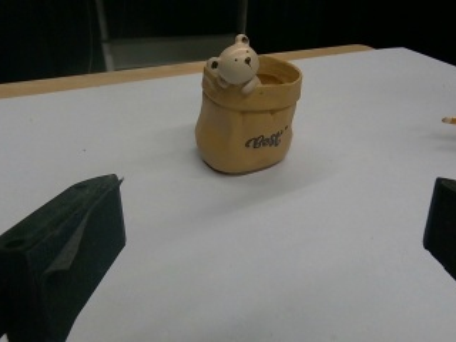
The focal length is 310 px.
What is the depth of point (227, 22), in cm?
175.9
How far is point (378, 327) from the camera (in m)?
0.163
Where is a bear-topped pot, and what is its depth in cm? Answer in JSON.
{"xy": [245, 120], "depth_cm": 22.6}
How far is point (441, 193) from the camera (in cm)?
8.1
